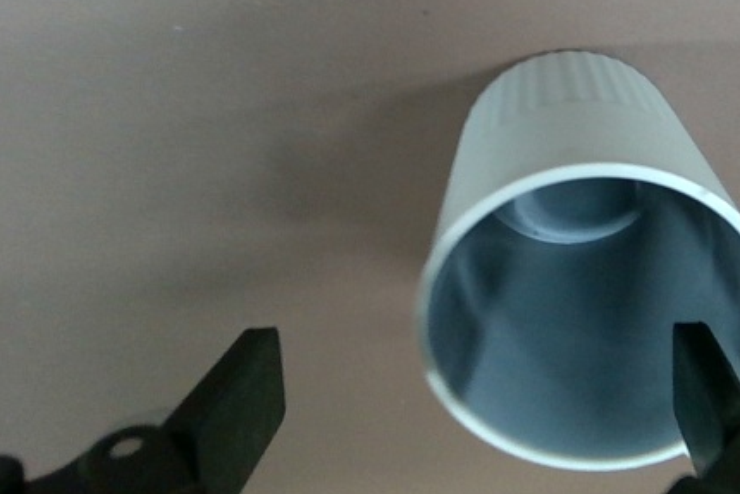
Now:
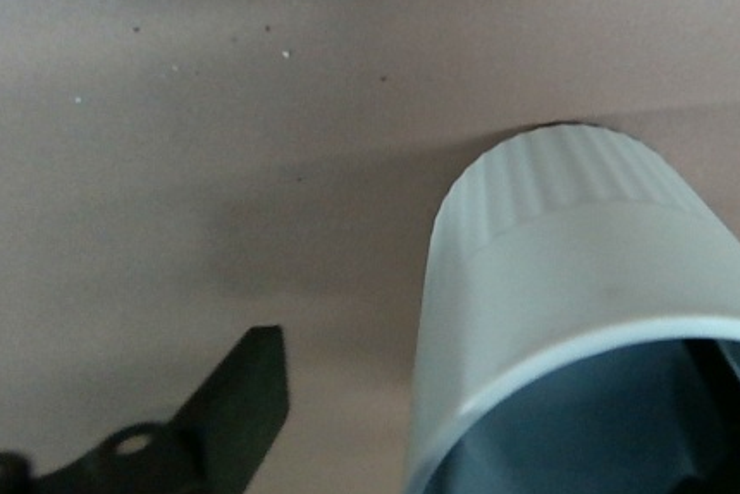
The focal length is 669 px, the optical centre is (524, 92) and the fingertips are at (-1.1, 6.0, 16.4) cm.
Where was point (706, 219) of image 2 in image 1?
[663, 118]
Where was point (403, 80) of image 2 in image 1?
[440, 14]
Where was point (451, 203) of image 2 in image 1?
[478, 113]
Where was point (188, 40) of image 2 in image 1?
out of view
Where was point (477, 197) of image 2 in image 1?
[492, 103]
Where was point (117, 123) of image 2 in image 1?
[209, 48]
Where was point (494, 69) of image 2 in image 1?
[514, 5]
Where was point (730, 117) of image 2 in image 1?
[707, 48]
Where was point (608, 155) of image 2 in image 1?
[597, 73]
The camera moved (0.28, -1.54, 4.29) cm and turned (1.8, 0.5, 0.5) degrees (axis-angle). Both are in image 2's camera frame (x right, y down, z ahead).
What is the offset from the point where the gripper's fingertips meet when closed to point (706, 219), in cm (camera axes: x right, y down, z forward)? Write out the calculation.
Same point in image 1: (663, 118)
Lens distortion: small
With the camera's turn undone = (663, 118) rotated by (-1.8, -0.5, -0.5) degrees = (657, 138)
Disparity in y = 138 − 219 = -81 px
Pixels from centre = 138 − 92 = 46 px
Depth = (focal length × move down − pixels from centre × move ahead) ÷ disparity = (669 × (-1.54) − 46 × 4.29) ÷ (-81) = (-1030.26 − 197.34) ÷ (-81) = -1227.6 ÷ (-81) = 15.2 cm
Right of the camera = (x − centre x) × depth ÷ focal length = (706 − 524) × 15.2 ÷ 669 = 4.1 cm
Down from the camera = (y − centre y) × depth ÷ focal length = (219 − 92) × 15.2 ÷ 669 = 2.9 cm
From the fingertips = (right, down, depth) − fingertips = (4.1, 2.9, 15.2) − (-1.1, 6.0, 16.4) = (5.2, -3.1, -1.2) cm
Between the fingers? no
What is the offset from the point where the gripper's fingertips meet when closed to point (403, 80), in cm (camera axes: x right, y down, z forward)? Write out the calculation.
Same point in image 1: (440, 14)
Lens distortion: small
With the camera's turn undone = (440, 14) rotated by (-1.8, -0.5, -0.5) degrees = (434, 36)
Disparity in y = 36 − 80 = -44 px
Pixels from centre = 36 − 92 = -56 px
Depth = (focal length × move down − pixels from centre × move ahead) ÷ disparity = (669 × (-1.54) − (-56) × 4.29) ÷ (-44) = (-1030.26 − (-240.24)) ÷ (-44) = -790.02 ÷ (-44) = 18.0 cm
Right of the camera = (x − centre x) × depth ÷ focal length = (403 − 524) × 18.0 ÷ 669 = -3.3 cm
Down from the camera = (y − centre y) × depth ÷ focal length = (80 − 92) × 18.0 ÷ 669 = -0.3 cm
From the fingertips = (right, down, depth) − fingertips = (-3.3, -0.3, 18.0) − (-1.1, 6.0, 16.4) = (-2.2, -6.3, 1.6) cm
Between the fingers? no
